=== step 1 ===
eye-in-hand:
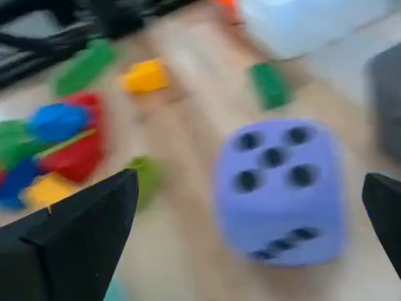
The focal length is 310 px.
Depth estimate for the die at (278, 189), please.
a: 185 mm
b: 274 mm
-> a
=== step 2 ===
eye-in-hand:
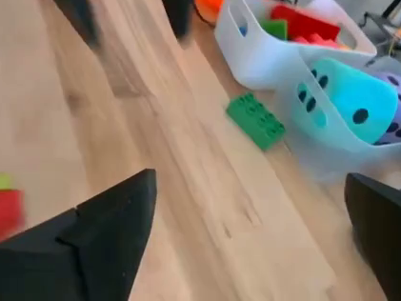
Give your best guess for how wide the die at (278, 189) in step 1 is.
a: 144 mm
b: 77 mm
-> b
